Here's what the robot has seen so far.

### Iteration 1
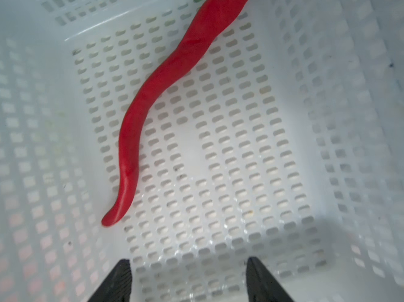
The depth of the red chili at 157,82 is 171 millimeters.

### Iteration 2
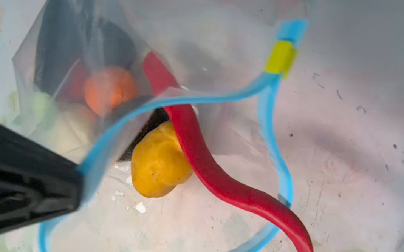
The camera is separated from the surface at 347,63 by 276 millimeters.
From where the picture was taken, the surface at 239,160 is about 290 millimeters away.
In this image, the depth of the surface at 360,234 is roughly 244 millimeters.
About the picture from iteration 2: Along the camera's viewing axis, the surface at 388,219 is 239 millimeters out.
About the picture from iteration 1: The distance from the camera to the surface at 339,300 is 170 millimeters.
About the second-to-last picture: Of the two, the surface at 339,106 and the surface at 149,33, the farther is the surface at 149,33.
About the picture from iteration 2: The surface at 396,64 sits 263 millimeters from the camera.
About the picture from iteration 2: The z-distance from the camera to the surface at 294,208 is 265 millimeters.
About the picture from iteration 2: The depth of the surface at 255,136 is 290 millimeters.
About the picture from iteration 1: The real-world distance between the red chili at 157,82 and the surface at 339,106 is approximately 139 millimeters.
